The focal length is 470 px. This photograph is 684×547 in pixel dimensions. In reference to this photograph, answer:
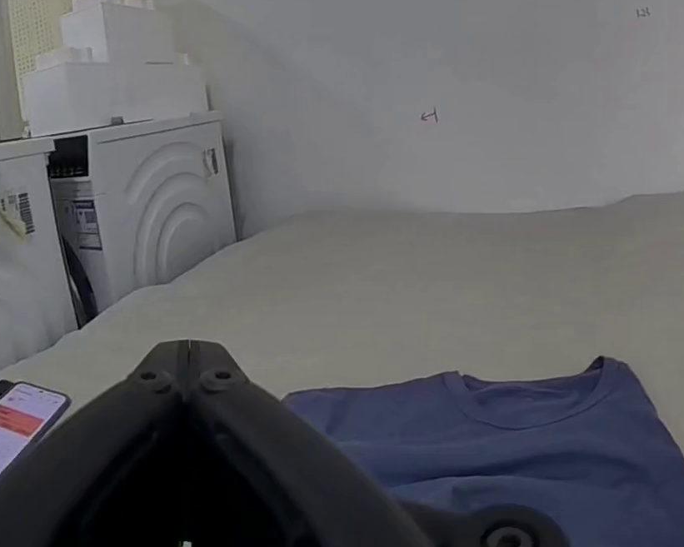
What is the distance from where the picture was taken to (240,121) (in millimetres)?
1412

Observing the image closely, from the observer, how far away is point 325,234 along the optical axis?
3.826 feet

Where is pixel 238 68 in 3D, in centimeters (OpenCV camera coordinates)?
(-30.5, -63.3, 134.4)

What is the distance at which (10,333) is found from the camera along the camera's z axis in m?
0.662

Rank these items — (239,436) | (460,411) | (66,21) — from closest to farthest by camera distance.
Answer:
(239,436) → (460,411) → (66,21)

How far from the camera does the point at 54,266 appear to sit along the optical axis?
2.475 feet

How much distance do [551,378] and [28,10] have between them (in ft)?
4.736

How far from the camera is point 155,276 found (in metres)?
1.036

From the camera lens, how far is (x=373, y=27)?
119.4cm

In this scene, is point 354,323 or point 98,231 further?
point 98,231

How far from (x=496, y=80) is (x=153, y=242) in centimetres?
96.3

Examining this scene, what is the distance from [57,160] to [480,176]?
1061mm

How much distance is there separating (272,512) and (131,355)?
617 mm

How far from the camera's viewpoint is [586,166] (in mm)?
1179

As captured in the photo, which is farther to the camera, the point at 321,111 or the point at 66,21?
the point at 321,111

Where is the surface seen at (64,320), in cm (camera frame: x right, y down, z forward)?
(-50.3, 11.4, 78.6)

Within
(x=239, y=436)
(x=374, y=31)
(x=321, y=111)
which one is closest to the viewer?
(x=239, y=436)

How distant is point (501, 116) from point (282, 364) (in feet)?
3.039

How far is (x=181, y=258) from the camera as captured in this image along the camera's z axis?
3.731ft

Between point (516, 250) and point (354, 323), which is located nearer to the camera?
point (354, 323)

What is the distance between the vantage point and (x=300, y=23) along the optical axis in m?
1.242

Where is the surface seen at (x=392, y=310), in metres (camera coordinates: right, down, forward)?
(0.078, 0.058, 0.736)

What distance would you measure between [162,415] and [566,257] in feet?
2.896
